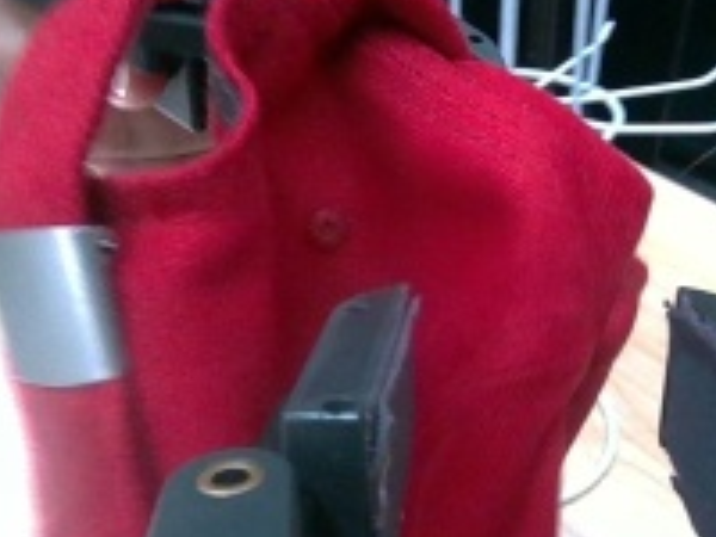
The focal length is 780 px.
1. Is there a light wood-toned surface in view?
Yes, there is.
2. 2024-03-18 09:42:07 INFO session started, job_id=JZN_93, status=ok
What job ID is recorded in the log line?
The job ID is JZN_93.
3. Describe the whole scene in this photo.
A red fabric item with a silvery band on its strap-like left part fills most of the view, with dark gripper parts in front of it. Behind it are a light wood-toned surface, some white cables or wires, and a dark background. The picture is slightly blurry.
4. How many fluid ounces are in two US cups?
There are 16 US fluid ounces in two US cups.
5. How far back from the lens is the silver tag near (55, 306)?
5.1 inches
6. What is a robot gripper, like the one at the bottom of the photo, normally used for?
It is normally used for grasping and holding objects.
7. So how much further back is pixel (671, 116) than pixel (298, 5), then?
62.4 inches
